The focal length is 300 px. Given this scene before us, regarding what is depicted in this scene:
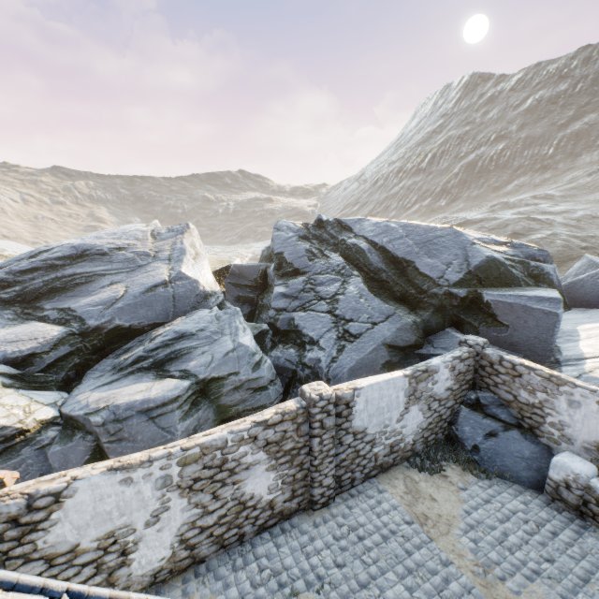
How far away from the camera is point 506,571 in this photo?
6234 mm

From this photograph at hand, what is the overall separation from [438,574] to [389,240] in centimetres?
1226

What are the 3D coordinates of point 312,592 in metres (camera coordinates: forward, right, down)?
(5.97, 0.25, 5.85)

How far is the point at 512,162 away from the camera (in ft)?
209

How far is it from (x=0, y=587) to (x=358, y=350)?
373 inches

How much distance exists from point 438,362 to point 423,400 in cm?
120

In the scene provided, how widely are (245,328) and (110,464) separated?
7.02 metres

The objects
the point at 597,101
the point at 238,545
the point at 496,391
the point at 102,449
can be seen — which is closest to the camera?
the point at 238,545

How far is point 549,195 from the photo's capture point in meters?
46.1

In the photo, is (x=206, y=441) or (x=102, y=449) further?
(x=102, y=449)

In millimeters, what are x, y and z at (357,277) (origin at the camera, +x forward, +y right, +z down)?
(13594, 2655, -998)

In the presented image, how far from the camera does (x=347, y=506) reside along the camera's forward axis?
25.4 feet

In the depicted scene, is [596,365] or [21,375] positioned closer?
[596,365]

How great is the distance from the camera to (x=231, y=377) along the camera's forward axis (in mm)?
10164

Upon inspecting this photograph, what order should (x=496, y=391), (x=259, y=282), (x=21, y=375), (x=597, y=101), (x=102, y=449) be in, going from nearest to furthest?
(x=102, y=449), (x=496, y=391), (x=21, y=375), (x=259, y=282), (x=597, y=101)

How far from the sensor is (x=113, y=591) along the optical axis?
2.82 meters

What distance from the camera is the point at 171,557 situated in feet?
20.2

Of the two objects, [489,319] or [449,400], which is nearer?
[449,400]

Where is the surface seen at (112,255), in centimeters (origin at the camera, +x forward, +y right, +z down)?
(1653, -1031, -245)

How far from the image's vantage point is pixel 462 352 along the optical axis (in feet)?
31.0

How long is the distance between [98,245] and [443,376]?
18.2m

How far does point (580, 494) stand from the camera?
23.6ft

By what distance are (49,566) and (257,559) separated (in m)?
3.85
